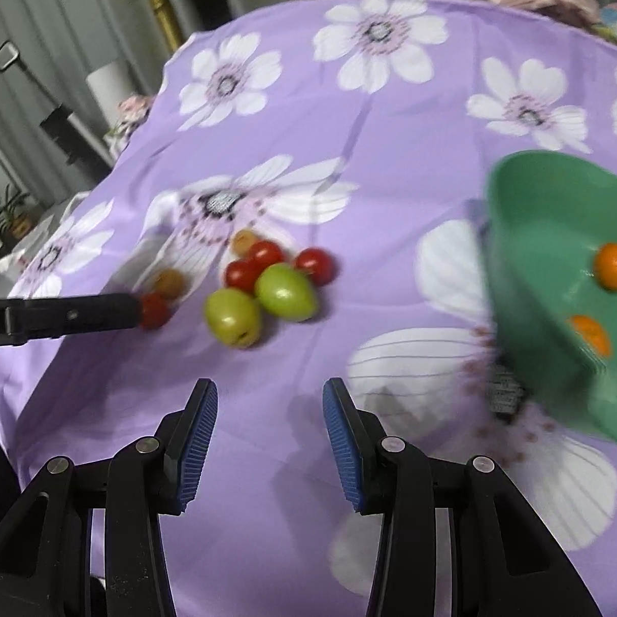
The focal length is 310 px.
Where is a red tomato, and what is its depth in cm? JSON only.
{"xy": [314, 263], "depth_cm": 21.4}
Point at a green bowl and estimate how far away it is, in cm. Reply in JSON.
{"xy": [526, 258], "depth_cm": 17.4}
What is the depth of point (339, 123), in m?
0.39
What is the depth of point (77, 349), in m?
0.22
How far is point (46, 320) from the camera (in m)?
0.11
